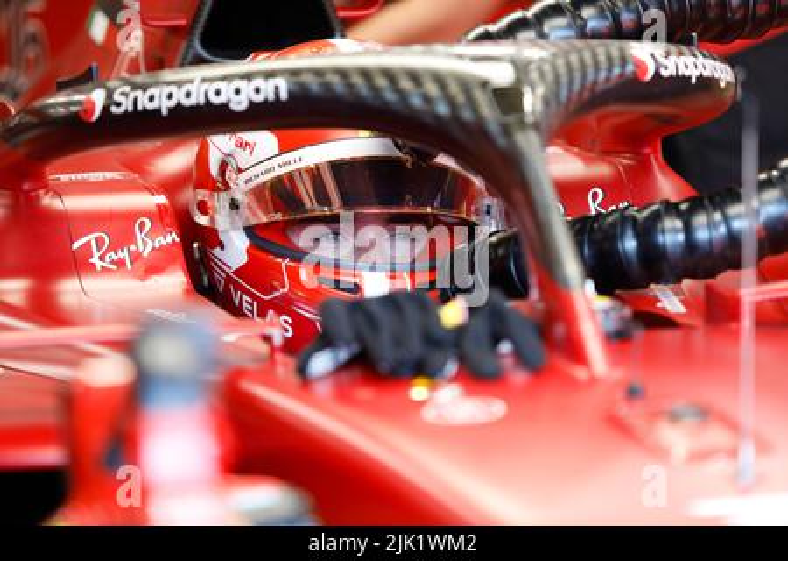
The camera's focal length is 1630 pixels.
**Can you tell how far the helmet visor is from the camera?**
About 1.42 m

